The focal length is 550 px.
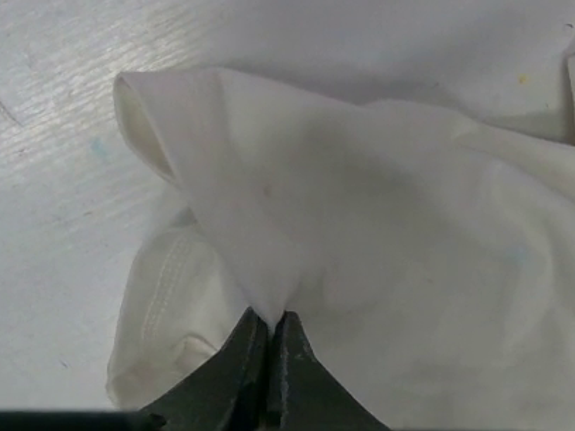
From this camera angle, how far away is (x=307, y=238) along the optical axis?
0.175 m

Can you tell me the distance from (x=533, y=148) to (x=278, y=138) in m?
0.082

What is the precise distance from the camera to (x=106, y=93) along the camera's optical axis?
17.7 cm

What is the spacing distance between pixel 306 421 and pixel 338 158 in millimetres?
107

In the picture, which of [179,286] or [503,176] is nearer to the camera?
[503,176]

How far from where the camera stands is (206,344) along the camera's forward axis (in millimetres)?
190

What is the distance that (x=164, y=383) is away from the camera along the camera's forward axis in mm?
190

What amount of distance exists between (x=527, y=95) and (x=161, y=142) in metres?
0.123

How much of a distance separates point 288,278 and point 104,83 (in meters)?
0.084

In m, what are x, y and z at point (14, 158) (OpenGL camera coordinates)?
(-0.087, 0.018, -0.179)

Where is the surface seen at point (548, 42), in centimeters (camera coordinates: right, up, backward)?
(8.7, 5.7, -18.6)

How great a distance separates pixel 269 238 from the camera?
17.1 centimetres

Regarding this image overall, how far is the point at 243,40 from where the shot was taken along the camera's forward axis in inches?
6.96

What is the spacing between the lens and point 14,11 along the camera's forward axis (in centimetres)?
16.9

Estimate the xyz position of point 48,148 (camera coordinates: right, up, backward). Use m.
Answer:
(-0.076, 0.021, -0.180)

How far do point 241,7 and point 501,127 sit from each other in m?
0.095

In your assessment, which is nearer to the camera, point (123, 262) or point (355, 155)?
point (355, 155)

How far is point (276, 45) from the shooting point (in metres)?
0.178

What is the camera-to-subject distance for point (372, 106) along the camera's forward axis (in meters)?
0.168

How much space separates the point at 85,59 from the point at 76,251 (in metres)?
0.063
